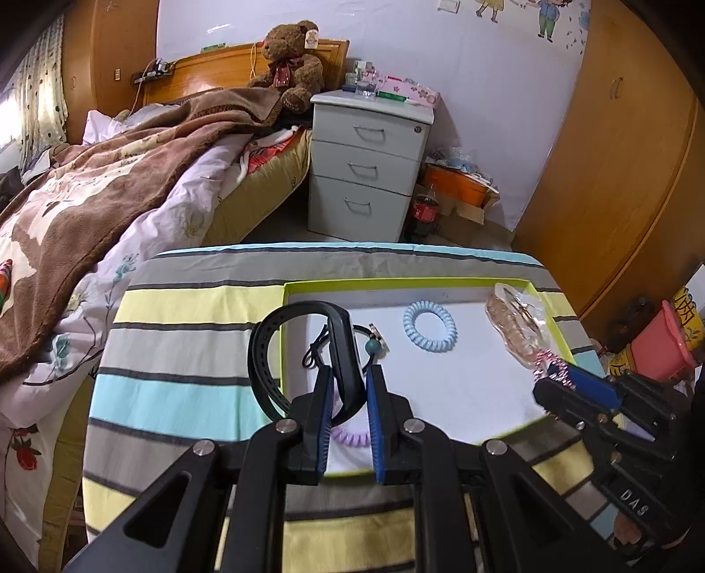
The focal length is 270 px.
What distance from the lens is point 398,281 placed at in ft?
0.801

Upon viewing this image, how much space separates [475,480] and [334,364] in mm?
78

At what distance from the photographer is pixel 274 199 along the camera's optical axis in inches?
31.48

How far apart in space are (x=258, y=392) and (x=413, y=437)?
7.8 cm

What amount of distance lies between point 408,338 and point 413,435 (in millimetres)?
169

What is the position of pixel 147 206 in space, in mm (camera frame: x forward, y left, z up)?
(423, 417, 202)

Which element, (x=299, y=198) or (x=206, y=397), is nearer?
(x=206, y=397)

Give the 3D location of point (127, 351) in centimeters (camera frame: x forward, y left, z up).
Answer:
(19.0, 20.9, -4.5)

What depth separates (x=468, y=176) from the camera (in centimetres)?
102.1

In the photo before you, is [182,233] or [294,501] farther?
[182,233]

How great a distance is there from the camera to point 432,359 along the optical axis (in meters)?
0.229

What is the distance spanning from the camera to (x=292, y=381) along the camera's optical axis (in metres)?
0.199

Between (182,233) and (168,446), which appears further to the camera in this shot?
(182,233)

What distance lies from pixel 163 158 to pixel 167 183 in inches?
8.39

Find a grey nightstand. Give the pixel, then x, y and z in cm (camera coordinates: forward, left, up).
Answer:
(366,163), at (84.8, -6.2, 48.4)

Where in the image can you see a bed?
(110, 194)

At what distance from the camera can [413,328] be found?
24.0cm

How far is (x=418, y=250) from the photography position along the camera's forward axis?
0.326 metres

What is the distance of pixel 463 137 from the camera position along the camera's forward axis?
40.78 inches

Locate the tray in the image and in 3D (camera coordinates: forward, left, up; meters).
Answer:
(441, 282), at (0.254, -0.091, 0.021)

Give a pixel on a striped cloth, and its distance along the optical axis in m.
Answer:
(176, 388), 0.181 m

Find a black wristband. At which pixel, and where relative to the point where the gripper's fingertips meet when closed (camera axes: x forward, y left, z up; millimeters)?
(265, 352), offset (0, 42, 10)
